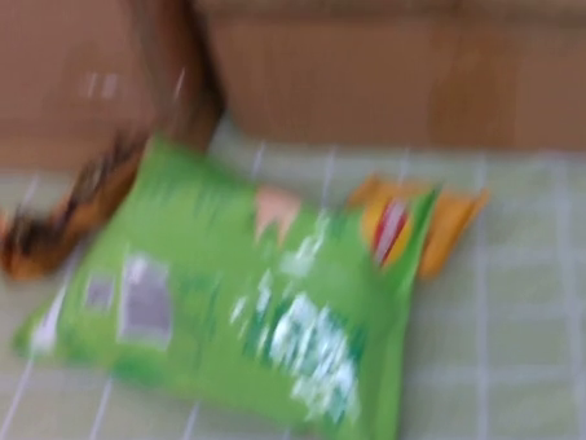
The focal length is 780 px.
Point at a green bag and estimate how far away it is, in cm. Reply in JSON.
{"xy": [228, 294], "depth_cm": 37.1}
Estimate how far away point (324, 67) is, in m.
0.462
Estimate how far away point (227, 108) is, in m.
0.548
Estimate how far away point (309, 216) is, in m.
0.362
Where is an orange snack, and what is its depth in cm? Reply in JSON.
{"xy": [455, 210], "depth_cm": 43.8}
